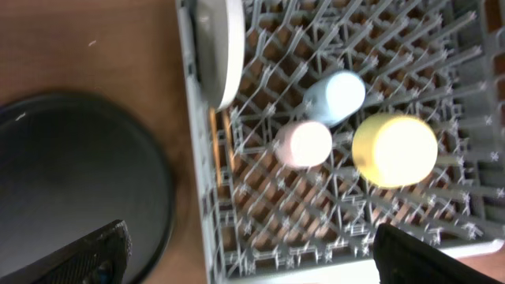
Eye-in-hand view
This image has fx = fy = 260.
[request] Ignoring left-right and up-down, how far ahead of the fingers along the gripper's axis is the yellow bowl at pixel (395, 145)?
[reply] about 25.7 cm
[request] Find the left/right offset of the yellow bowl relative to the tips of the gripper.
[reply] right by 20.5 cm
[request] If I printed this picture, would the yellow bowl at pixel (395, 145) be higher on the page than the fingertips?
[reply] yes
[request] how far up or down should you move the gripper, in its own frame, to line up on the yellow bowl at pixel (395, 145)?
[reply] down by 8.5 cm
